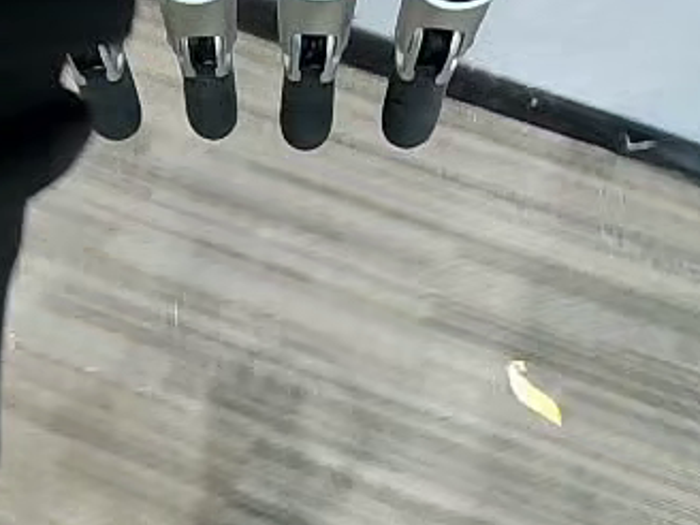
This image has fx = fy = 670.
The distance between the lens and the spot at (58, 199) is 63.0 cm.
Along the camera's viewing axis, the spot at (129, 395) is 58.0 cm out.
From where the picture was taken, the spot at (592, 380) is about 64.2 cm away.
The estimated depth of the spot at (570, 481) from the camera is 61.0 cm.
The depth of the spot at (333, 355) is 61.8 cm.
